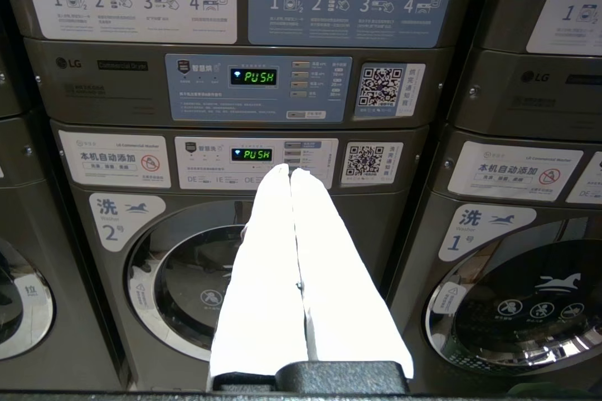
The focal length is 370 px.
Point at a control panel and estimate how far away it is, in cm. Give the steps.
Position in the image: (256, 153)
Edges: (177, 163), (334, 165)
Span in pixels = √((334 − 177)² + (165 − 163)²) = 157 px
Physical span ≈ 27.9 cm
Distance from the camera = focal length × physical span / span in pixels = 370 × 27.9 / 157 = 65.8 cm
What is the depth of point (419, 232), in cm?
77.5
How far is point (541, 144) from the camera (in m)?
0.61
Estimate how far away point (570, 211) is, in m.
0.69
